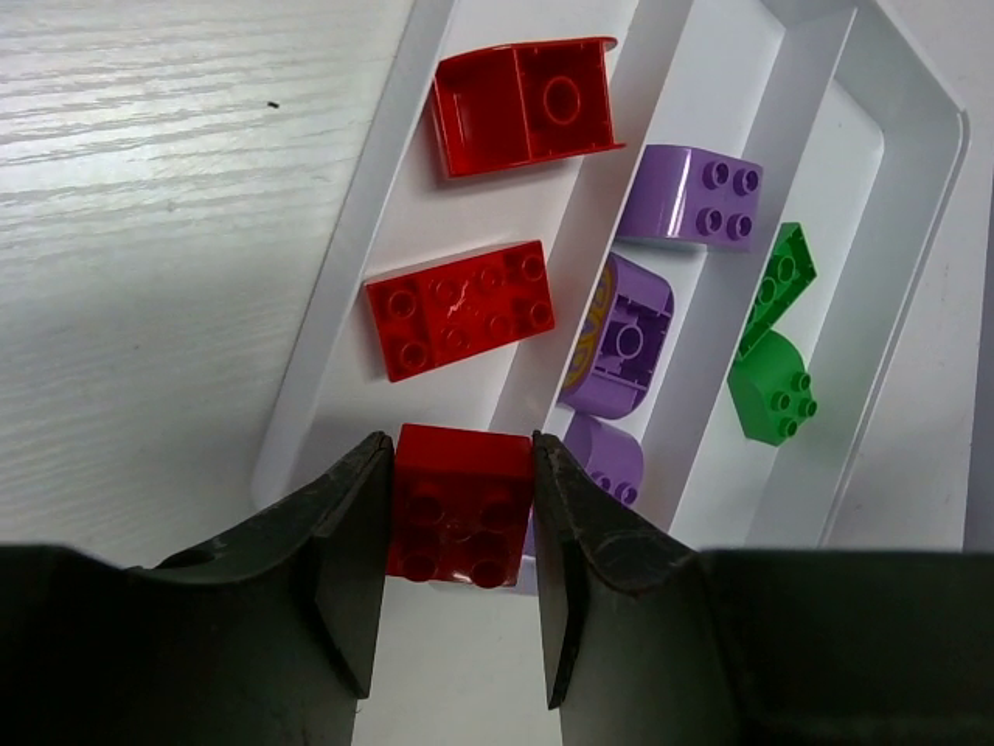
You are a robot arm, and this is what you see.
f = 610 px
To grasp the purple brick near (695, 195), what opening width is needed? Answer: 1.2 in
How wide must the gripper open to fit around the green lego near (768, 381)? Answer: 1.5 in
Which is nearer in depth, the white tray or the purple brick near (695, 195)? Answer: The purple brick
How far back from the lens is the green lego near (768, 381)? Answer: 11.2 in
